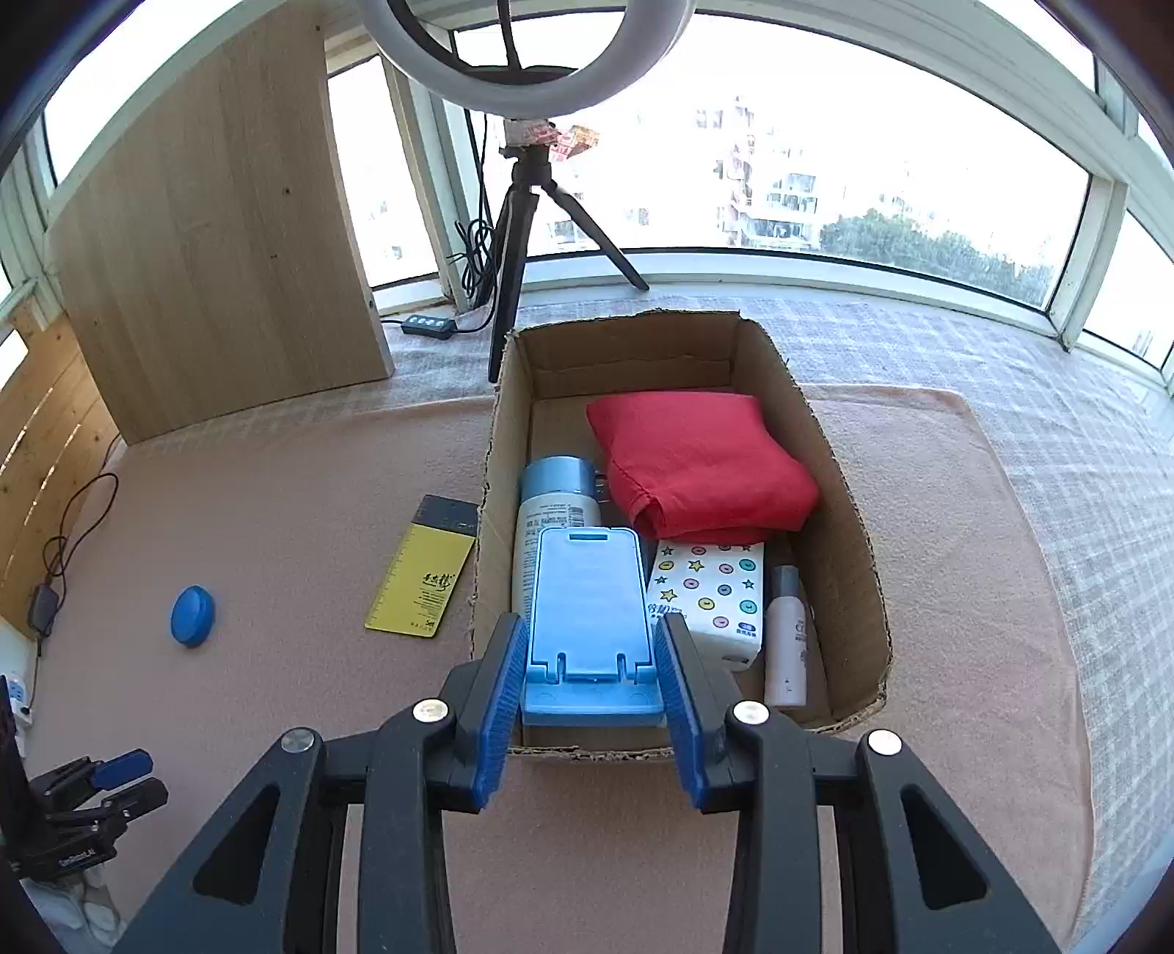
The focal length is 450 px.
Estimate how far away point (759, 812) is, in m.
0.05
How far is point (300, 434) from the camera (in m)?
0.36
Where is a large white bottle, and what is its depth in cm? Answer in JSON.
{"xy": [556, 485], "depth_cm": 25.0}
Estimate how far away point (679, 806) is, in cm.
17.7
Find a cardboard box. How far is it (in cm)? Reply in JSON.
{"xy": [556, 369], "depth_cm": 31.6}
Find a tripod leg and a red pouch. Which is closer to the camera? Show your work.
Tripod leg: at (519, 200), depth ≈ 29.5 cm
Red pouch: at (695, 465), depth ≈ 21.5 cm
Comparison: 21.5 < 29.5
Closer: red pouch
